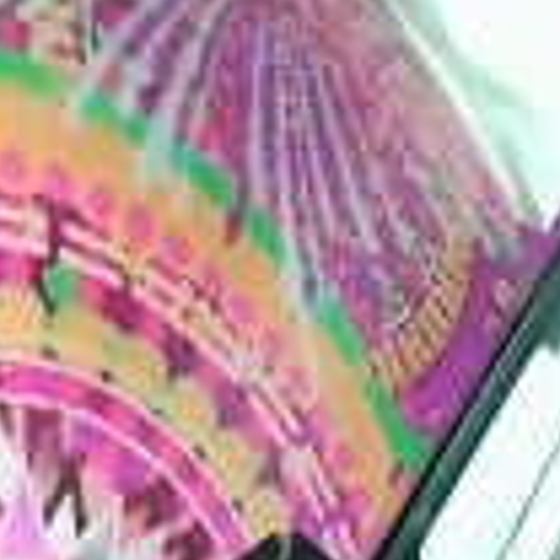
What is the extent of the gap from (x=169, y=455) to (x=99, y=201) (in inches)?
4.99

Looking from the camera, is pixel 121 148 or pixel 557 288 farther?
pixel 557 288

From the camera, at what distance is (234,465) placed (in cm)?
65.0

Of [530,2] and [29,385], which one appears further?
[530,2]

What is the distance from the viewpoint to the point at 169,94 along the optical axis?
26.87 inches

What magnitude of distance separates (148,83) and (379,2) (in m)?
0.222

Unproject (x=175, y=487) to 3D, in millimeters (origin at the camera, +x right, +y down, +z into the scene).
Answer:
(-51, 100, 618)

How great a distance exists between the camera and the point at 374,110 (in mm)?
811

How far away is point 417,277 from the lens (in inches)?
31.65

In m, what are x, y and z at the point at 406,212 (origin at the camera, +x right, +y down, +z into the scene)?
(0.079, -0.042, 0.811)

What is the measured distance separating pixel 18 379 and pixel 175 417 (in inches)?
3.60

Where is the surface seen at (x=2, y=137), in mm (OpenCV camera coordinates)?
(-126, -65, 595)

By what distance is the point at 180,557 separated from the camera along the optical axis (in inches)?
23.97

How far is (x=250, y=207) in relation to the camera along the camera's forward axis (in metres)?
0.707

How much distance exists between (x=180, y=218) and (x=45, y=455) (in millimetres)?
155

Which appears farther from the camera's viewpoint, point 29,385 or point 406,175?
point 406,175

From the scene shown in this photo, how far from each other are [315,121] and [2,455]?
12.01 inches

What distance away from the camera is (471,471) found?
0.789m

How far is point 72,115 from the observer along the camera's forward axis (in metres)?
0.629

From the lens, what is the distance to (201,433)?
639 mm

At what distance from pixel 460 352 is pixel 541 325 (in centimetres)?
10.3
